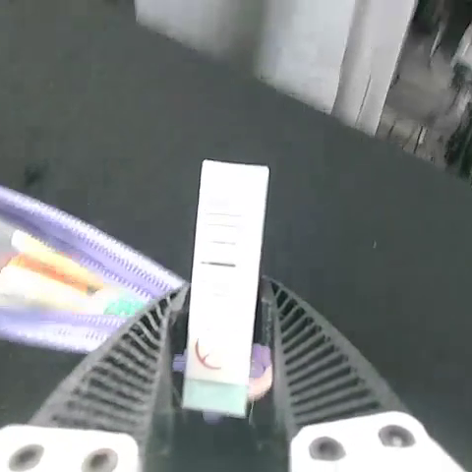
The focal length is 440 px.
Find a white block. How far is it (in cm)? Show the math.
Location: (229, 237)
Edge pixels: (216, 412), (235, 163)
Span in pixels = √((235 − 216)² + (412 − 163)²) = 250 px
Physical span ≈ 6.9 cm
Distance from the camera = focal length × physical span ÷ span in pixels = 440 × 6.9 ÷ 250 = 12.1 cm
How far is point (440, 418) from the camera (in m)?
0.332
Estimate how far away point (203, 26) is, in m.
0.506
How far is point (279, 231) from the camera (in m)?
0.372
